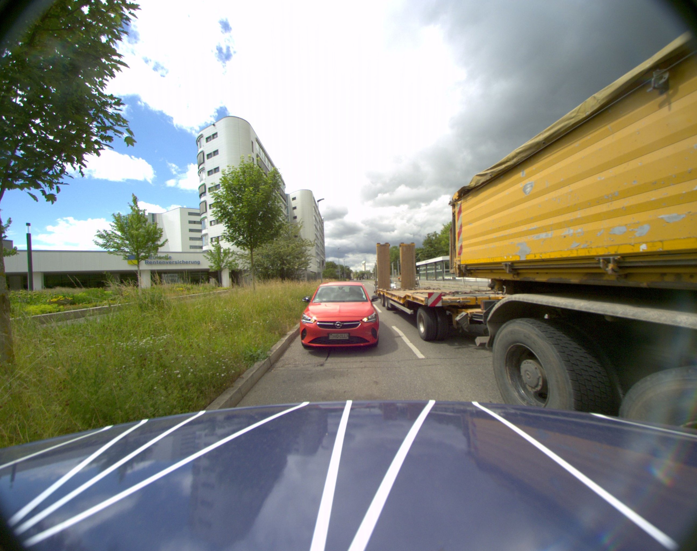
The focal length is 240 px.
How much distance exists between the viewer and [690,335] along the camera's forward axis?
4.82 feet

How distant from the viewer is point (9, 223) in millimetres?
13265

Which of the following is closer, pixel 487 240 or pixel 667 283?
pixel 667 283

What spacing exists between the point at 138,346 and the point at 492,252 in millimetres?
6389

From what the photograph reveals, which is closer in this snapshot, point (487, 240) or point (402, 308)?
point (487, 240)

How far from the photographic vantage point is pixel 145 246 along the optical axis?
16.3 meters

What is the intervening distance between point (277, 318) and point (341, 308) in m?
2.67

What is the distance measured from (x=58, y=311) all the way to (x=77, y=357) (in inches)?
424

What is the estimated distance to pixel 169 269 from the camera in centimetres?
3614

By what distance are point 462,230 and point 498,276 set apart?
1.04 metres

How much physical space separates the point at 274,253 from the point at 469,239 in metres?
18.3

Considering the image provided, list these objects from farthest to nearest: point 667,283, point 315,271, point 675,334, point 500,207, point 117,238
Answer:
point 315,271 > point 117,238 > point 500,207 > point 675,334 > point 667,283

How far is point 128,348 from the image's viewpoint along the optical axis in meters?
4.87

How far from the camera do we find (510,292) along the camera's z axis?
244 centimetres

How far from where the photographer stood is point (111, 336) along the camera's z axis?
464 cm

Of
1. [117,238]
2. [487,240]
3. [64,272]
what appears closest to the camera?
[487,240]

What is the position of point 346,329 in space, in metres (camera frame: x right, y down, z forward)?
(-0.07, 1.01, 4.84)

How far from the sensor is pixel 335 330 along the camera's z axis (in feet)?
15.8

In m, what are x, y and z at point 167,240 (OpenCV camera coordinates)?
(-12.65, -2.63, 16.97)

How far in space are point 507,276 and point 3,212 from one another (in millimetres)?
22941

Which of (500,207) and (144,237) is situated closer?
(500,207)

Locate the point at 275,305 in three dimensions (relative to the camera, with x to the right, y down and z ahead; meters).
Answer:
(-2.46, 0.90, 8.08)

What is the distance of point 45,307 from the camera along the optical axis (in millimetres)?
11136
